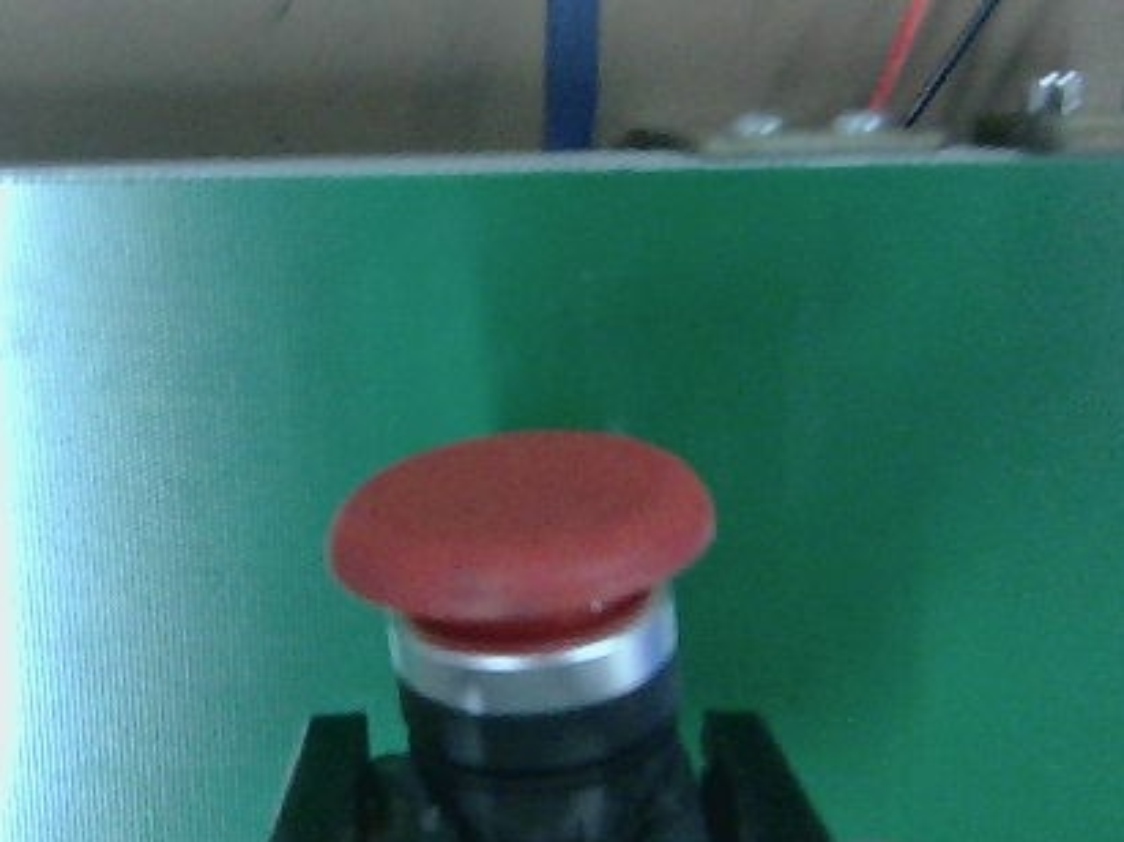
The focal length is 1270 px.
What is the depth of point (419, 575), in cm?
13.3
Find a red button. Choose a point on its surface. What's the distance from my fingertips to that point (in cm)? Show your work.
Where the fingertips would meet: pixel (531, 785), depth ~ 16.0 cm
Red button: pixel (520, 539), depth ~ 13.3 cm
Ahead = object depth - fingertip depth = 13.3 - 16.0 = -2.7 cm
Right of the fingertips ~ -0.3 cm
Down from the fingertips ~ -3.6 cm
Distance = sqrt(ahead**2 + right**2 + down**2) = sqrt((-2.7)**2 + (-0.3)**2 + (-3.6)**2) = 4.5 cm
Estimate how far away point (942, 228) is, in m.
0.175
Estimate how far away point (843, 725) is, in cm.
19.1
